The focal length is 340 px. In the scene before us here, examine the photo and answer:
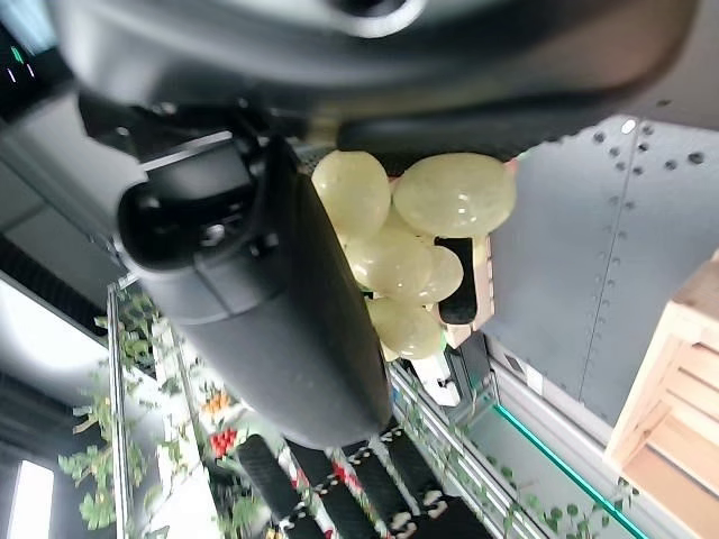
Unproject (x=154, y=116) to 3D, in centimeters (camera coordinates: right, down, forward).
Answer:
(-3.1, -2.5, 5.2)

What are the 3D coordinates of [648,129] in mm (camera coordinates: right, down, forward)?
(273, -139, 315)

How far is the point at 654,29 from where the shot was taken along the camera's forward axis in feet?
0.141

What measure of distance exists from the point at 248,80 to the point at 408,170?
62 mm

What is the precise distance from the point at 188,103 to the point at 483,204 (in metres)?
0.079

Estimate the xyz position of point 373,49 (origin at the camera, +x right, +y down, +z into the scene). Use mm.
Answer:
(2, -27, 41)

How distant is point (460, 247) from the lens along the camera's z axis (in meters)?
0.151

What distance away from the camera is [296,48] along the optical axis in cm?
4.4

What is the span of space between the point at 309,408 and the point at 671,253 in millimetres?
461

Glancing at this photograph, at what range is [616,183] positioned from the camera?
14.56 inches

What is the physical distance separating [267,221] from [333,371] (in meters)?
0.034

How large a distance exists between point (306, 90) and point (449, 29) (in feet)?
0.065

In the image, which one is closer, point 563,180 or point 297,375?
point 297,375

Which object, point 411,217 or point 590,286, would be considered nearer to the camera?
point 411,217

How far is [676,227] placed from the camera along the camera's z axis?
0.345m

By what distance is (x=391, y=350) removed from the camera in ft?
0.409

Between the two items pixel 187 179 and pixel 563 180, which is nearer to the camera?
pixel 187 179

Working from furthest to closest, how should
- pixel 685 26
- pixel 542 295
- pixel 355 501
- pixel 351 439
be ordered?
pixel 542 295 → pixel 355 501 → pixel 351 439 → pixel 685 26

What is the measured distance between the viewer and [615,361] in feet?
1.793

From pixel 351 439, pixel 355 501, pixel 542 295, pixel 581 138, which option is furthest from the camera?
pixel 542 295

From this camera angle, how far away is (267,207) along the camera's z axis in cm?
5.2

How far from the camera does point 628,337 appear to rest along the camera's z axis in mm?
492

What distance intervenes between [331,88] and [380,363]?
0.062 meters
